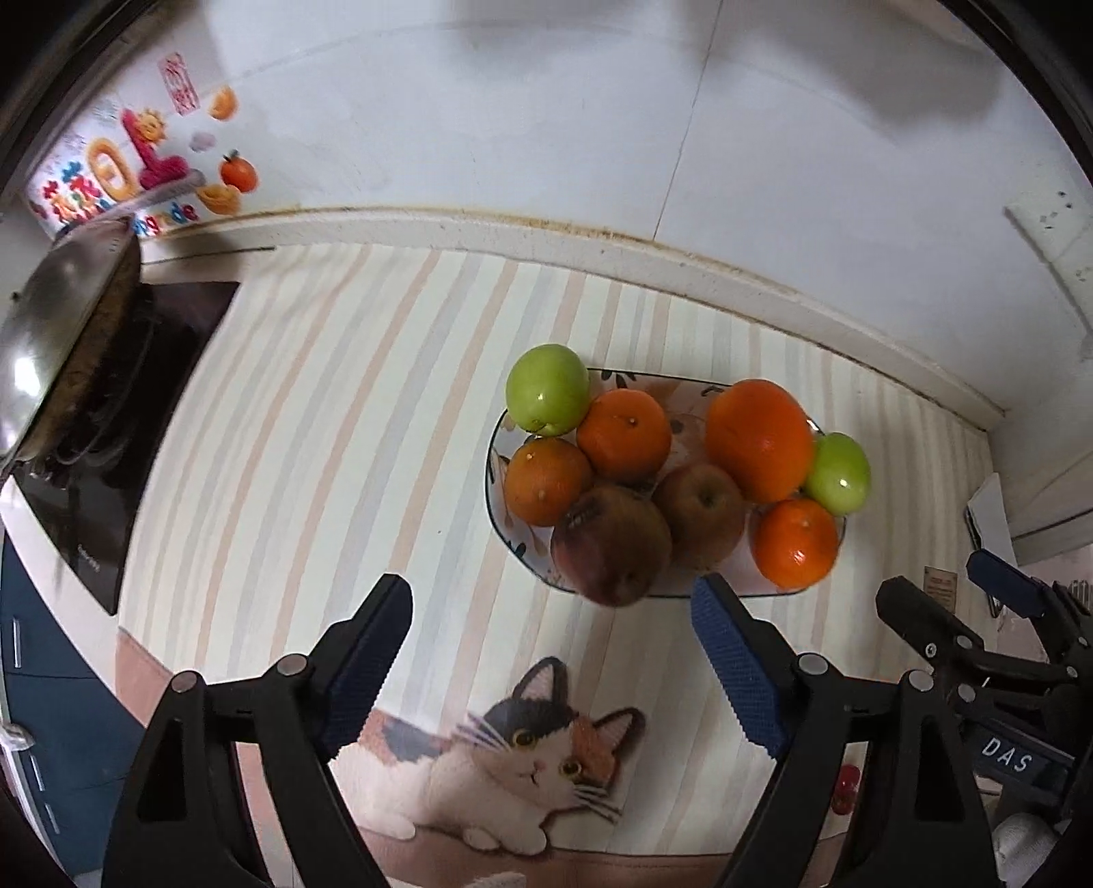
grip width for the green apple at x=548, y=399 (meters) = 0.050
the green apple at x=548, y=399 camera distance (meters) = 0.240
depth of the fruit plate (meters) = 0.302
